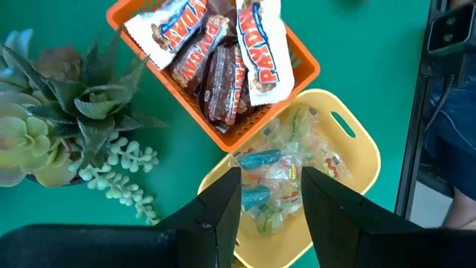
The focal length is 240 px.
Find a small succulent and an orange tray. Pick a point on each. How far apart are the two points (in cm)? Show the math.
Small succulent: at (88, 110), depth ≈ 13.9 cm
Orange tray: at (301, 59), depth ≈ 21.6 cm
Gap across the image ≈ 15.4 cm
Depth gap = 21.6 - 13.9 = 7.7 cm
Distance = √(gap across the image² + depth gap²) = √(15.4² + 7.7²) = 17.2 cm
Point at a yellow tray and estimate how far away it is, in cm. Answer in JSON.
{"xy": [271, 251], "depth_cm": 22.1}
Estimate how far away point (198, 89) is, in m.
0.230
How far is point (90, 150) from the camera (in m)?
0.141
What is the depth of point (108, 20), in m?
0.191
